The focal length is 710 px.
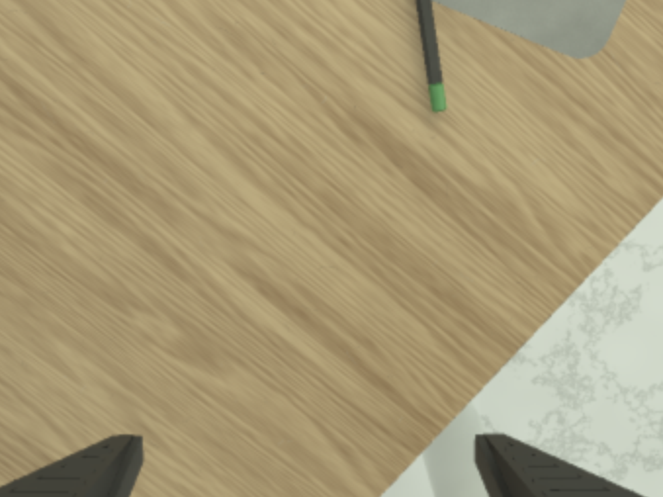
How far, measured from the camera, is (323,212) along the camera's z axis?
1.234 ft

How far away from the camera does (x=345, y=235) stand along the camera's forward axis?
380 millimetres

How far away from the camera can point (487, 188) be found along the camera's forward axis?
376 mm

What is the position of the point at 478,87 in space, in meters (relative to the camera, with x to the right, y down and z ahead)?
(0.075, -0.083, 0.363)

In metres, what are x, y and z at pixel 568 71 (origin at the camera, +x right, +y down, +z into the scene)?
(0.121, -0.091, 0.363)

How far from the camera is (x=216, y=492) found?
16.24 inches

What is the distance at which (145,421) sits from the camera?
401 millimetres

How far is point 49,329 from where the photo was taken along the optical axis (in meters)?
0.387

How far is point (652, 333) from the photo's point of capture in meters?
1.277

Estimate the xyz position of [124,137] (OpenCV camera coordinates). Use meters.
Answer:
(-0.109, -0.058, 0.364)

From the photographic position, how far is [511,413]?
1.305 metres

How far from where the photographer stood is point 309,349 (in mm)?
394
